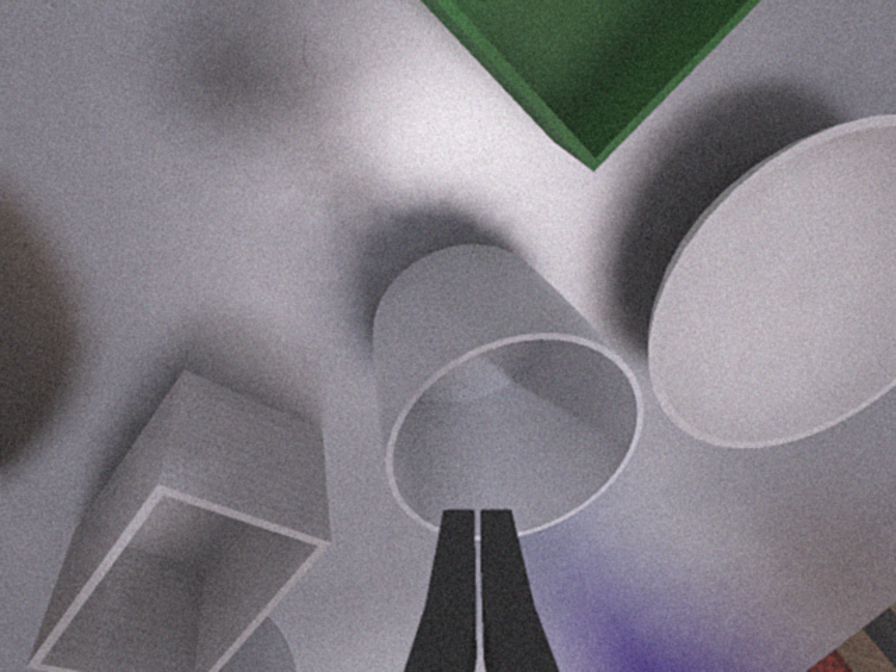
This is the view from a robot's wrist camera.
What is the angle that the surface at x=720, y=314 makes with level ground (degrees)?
0
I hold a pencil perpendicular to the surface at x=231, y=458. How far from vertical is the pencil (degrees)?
90
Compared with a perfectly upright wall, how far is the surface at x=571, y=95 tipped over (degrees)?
90
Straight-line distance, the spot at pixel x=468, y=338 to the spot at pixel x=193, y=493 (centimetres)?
8
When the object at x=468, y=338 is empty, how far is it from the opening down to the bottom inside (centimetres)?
6
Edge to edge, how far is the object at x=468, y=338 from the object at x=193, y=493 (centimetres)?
3
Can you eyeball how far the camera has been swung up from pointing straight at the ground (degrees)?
34
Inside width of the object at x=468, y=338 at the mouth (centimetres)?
6
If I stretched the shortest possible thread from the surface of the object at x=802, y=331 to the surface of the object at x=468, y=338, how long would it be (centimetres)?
2
